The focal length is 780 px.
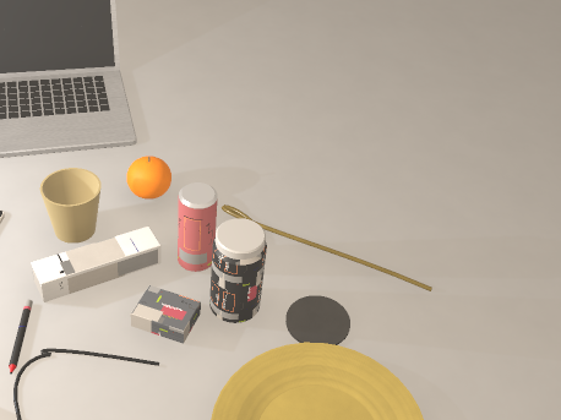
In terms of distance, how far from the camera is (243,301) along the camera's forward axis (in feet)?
3.441

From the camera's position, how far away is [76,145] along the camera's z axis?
131.5cm

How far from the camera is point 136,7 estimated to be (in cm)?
169.6

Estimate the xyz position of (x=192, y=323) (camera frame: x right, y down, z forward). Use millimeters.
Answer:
(-118, 154, 1066)

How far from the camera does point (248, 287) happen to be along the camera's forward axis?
103.2cm

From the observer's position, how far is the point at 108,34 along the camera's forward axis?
1.451 metres

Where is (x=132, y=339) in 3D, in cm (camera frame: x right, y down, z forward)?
(-19.5, 17.2, 104.9)

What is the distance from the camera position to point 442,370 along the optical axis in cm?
105.5

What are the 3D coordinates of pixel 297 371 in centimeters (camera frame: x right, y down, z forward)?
(2.2, 21.1, 102.2)

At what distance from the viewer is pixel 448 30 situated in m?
1.768

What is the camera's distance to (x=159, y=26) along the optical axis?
5.410 ft

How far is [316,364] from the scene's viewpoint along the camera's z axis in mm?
1030
